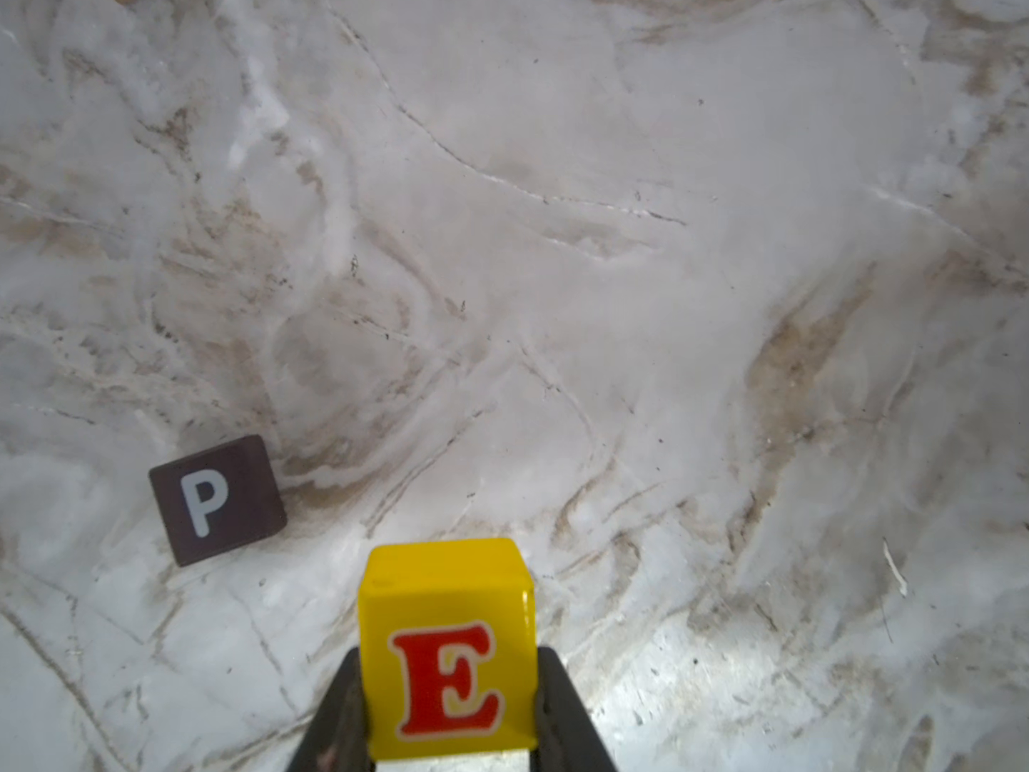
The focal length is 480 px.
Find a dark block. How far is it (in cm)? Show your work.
Location: (217, 495)
Opposite edges: (202, 451), (235, 547)
Apparent size = sqrt((235 - 202)^2 + (547 - 451)^2) = 102 px
True size ≈ 2.8 cm
Distance from the camera = focal length * true size / apparent size = 480 * 2.8 / 102 = 13.2 cm
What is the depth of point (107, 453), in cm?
15.7
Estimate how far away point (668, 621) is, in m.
0.159
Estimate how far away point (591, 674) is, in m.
0.159
